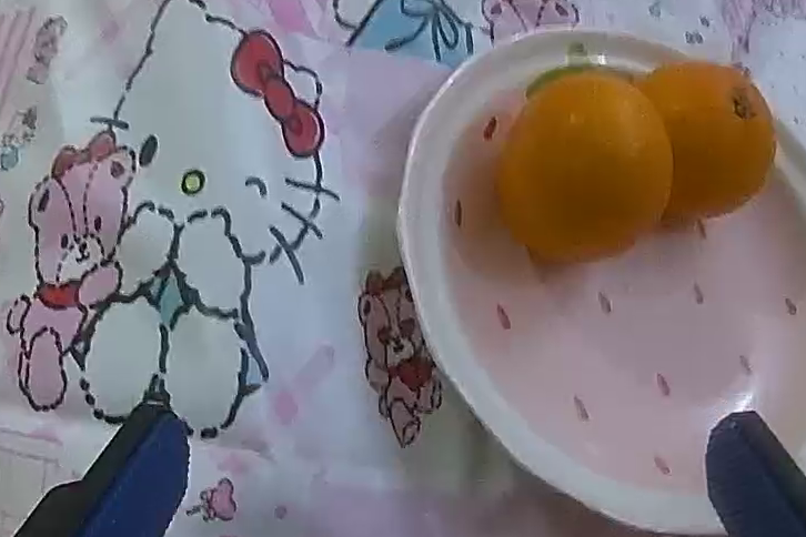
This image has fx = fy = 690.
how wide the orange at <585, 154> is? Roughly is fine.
0.06 metres.
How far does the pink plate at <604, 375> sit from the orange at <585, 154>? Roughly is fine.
0.08 metres.
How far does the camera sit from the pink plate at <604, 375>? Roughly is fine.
0.23 metres.
